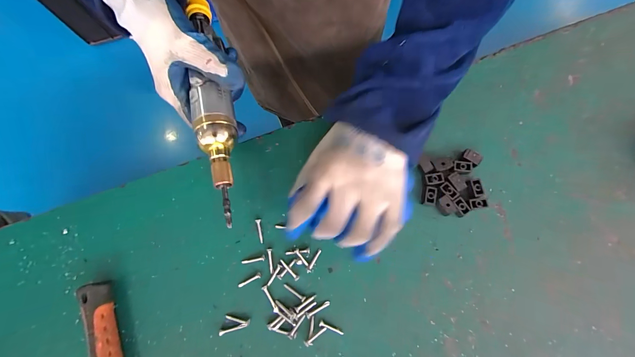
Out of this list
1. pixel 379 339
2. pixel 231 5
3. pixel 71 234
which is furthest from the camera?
pixel 231 5

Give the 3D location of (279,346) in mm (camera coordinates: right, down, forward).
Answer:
(-36, 159, 270)

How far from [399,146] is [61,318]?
1.181 feet

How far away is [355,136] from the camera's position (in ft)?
0.747

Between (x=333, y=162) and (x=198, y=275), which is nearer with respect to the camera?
(x=333, y=162)

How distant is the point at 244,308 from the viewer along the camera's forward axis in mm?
279

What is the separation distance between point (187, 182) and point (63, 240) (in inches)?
5.47

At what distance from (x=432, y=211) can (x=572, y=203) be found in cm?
14.4

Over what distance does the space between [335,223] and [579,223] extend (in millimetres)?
261

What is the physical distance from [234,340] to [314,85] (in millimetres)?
484

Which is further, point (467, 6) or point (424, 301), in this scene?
point (424, 301)

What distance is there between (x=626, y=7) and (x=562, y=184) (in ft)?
0.833

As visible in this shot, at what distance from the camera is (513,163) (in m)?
0.306

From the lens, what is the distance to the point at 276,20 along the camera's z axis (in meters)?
0.501

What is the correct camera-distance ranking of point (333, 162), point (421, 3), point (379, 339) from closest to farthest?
1. point (333, 162)
2. point (421, 3)
3. point (379, 339)

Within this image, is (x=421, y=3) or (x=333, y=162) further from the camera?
(x=421, y=3)

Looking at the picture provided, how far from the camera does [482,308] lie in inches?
10.73

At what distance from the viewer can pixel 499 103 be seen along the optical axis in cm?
32.4

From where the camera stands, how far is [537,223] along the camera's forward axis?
292 millimetres

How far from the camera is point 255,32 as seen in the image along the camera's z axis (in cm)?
52.6

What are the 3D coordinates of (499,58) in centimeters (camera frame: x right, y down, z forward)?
(21.7, -14.3, 34.0)

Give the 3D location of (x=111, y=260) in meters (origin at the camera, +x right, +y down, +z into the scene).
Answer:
(-0.212, 0.084, 0.294)

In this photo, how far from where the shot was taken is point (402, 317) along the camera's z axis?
0.900 feet
